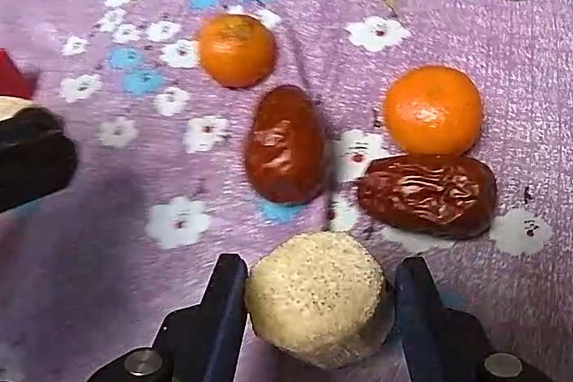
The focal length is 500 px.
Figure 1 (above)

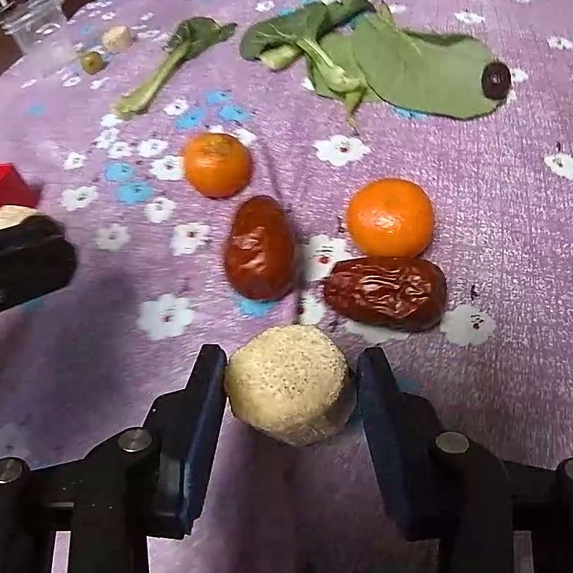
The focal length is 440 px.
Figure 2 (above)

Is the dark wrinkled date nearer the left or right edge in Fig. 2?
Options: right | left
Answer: right
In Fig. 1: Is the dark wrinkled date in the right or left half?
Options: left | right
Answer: right
